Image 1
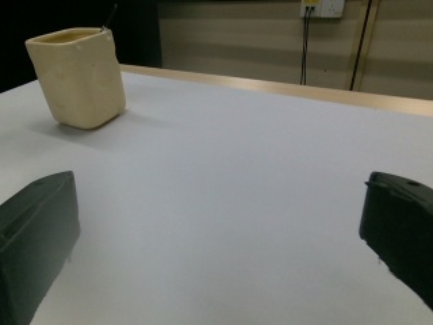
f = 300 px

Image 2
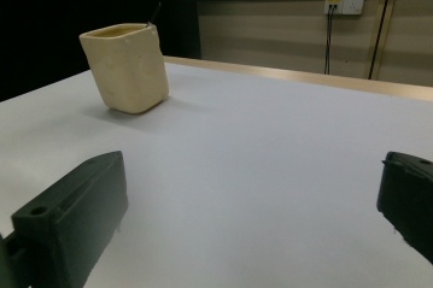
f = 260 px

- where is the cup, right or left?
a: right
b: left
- b: left
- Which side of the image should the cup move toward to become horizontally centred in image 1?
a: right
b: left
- a: right
